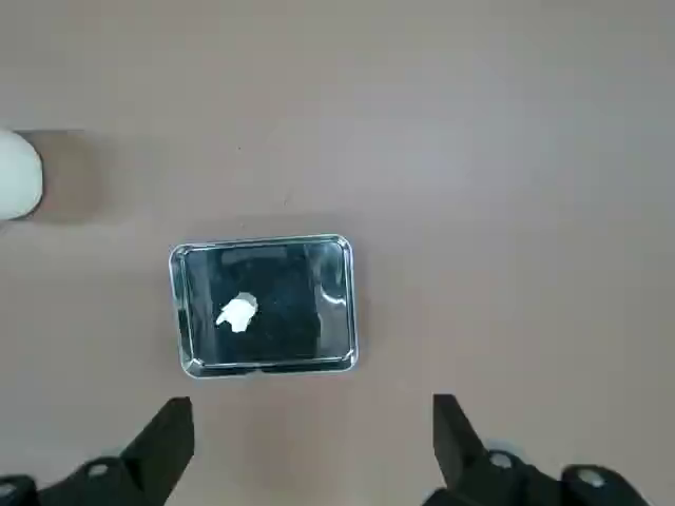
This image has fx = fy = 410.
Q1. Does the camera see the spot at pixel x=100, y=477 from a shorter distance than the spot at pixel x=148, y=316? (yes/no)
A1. Yes

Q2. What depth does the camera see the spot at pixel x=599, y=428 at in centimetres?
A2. 61.4 cm

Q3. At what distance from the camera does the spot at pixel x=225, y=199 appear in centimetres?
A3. 59.6 cm

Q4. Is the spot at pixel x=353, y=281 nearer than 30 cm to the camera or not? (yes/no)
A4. No

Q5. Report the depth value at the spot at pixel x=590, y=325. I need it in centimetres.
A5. 59.7 cm

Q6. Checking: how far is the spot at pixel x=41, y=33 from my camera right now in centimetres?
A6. 57.6 cm

